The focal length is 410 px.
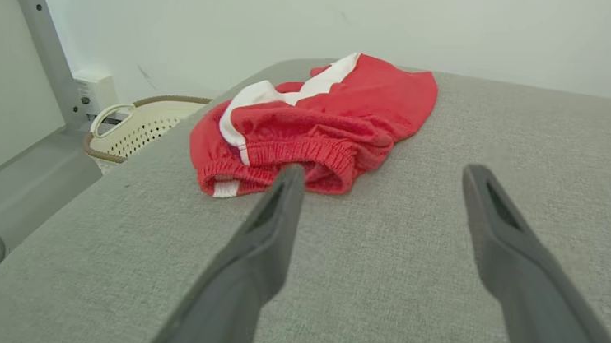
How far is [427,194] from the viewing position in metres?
0.28

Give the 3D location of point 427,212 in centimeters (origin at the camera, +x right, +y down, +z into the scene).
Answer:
(8.2, 2.8, 26.6)

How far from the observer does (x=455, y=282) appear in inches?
8.88

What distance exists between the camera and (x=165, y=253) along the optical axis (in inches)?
10.89

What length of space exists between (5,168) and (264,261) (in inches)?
39.81

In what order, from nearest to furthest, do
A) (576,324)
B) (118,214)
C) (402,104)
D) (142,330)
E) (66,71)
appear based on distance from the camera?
1. (576,324)
2. (142,330)
3. (118,214)
4. (402,104)
5. (66,71)

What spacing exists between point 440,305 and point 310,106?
19.7 cm

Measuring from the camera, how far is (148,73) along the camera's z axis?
893 millimetres

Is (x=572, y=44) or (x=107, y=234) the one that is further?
(x=572, y=44)

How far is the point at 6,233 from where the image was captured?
83.2cm

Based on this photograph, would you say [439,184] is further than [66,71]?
No

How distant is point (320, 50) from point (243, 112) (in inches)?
17.78

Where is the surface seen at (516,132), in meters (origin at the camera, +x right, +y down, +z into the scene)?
(0.187, -0.034, 0.332)

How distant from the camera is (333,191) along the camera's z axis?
0.28 meters

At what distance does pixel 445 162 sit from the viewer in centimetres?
30.3

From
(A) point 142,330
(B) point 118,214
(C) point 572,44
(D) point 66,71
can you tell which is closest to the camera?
(A) point 142,330

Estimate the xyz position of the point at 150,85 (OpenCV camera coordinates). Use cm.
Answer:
(-32.8, -18.7, 90.8)

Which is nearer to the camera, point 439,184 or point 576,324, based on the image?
point 576,324

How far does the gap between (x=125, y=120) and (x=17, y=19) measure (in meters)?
0.26

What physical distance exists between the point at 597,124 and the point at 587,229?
0.535ft

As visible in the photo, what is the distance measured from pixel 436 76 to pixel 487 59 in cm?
19.2

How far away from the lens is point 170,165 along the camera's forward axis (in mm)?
354

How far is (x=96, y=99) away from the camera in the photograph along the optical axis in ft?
3.06
